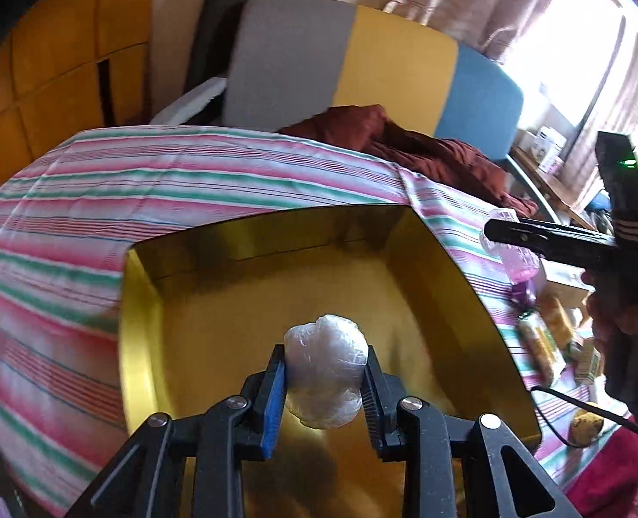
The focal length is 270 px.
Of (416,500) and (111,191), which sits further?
(111,191)

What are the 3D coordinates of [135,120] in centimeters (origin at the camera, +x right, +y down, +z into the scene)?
(-79.8, -63.1, 84.0)

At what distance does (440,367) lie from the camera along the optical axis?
0.210 meters

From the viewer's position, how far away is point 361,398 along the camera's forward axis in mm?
102

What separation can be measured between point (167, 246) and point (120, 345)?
3.64 inches

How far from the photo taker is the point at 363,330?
0.727ft

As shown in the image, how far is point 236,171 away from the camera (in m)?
0.335

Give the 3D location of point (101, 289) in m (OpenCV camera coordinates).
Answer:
(-0.211, 0.023, 0.193)

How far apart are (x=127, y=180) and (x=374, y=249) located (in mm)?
347

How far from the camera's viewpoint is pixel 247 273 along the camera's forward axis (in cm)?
23.7

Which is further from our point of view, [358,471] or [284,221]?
[284,221]

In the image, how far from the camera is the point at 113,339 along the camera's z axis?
0.552 feet

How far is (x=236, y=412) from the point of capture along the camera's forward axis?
0.224 feet

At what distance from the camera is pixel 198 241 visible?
0.671 feet

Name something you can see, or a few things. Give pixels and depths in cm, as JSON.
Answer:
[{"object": "open gold box", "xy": [428, 256], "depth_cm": 25.3}, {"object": "rust-brown cloth", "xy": [410, 144], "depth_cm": 53.6}]

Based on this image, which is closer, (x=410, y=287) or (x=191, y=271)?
(x=191, y=271)

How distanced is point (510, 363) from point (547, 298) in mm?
227

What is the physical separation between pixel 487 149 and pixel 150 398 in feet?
3.928
